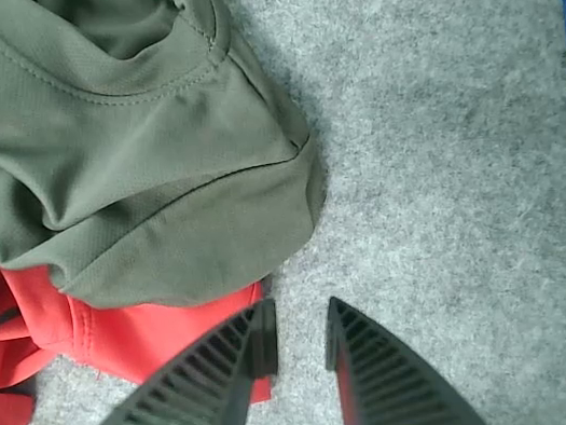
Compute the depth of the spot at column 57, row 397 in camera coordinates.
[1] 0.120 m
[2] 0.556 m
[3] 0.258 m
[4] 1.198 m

[3] 0.258 m

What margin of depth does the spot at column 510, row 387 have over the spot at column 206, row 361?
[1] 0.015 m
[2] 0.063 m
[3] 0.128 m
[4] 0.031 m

[3] 0.128 m

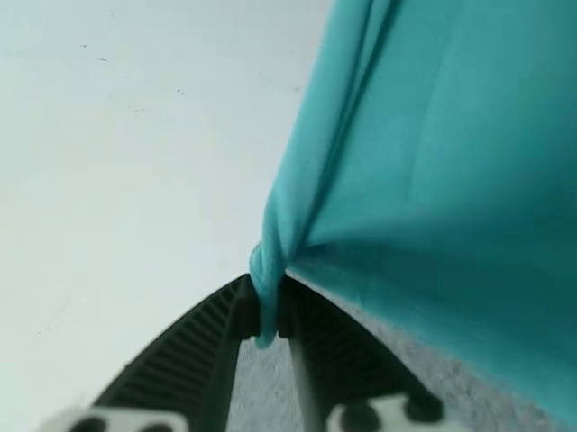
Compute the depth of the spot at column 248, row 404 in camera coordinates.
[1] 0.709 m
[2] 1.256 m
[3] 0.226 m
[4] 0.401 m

[4] 0.401 m

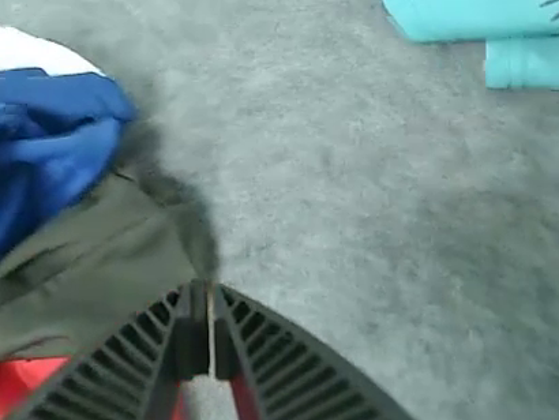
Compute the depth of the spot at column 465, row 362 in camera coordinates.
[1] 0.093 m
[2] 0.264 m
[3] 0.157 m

[2] 0.264 m

